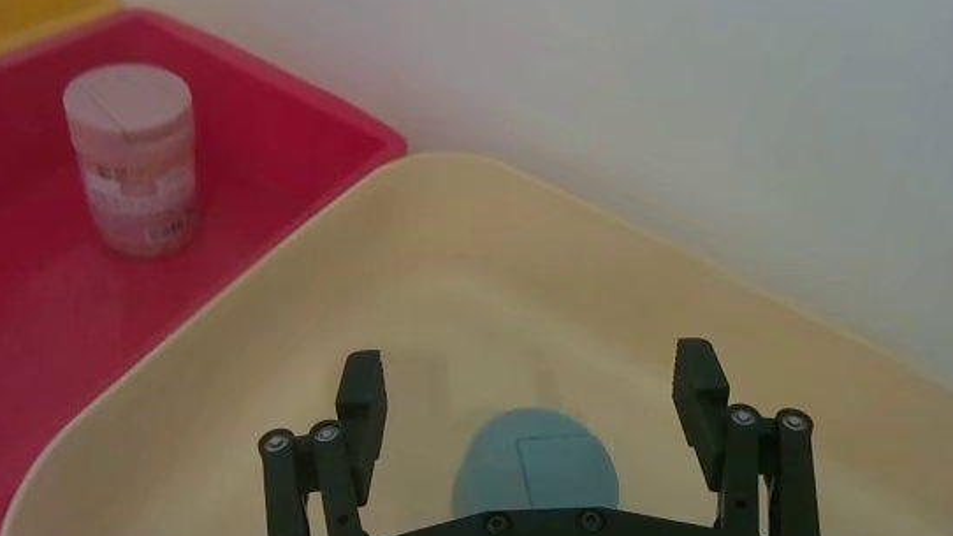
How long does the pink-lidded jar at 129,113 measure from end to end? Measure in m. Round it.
Approx. 0.09 meters.
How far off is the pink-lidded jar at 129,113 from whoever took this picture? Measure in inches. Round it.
Approx. 11 inches.
